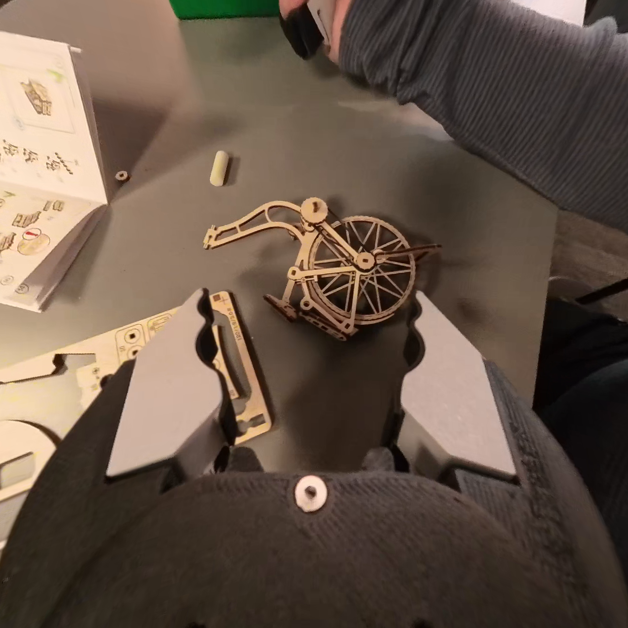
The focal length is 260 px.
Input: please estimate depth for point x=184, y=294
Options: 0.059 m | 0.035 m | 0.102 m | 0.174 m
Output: 0.174 m
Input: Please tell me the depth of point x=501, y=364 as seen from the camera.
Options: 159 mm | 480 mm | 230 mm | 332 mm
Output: 159 mm
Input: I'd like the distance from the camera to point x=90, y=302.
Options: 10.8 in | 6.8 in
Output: 6.8 in
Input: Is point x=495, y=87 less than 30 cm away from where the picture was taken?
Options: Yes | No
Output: Yes
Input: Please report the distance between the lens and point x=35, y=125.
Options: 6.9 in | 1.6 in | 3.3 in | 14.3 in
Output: 6.9 in
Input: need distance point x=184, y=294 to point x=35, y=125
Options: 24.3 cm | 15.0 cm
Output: 15.0 cm
